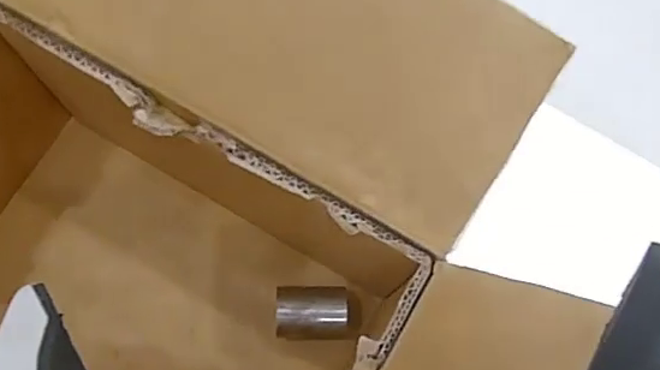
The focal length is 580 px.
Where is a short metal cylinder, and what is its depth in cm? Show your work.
Position in the image: (310, 312)
Edges: (275, 312), (361, 312)
Span in pixels = 361 - 275 = 86 px
Physical span ≈ 6.0 cm
Distance from the camera = focal length · physical span / span in pixels = 580 · 6.0 / 86 = 40.5 cm
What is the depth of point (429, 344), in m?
0.283
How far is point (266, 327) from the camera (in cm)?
43.2
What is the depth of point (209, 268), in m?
0.437
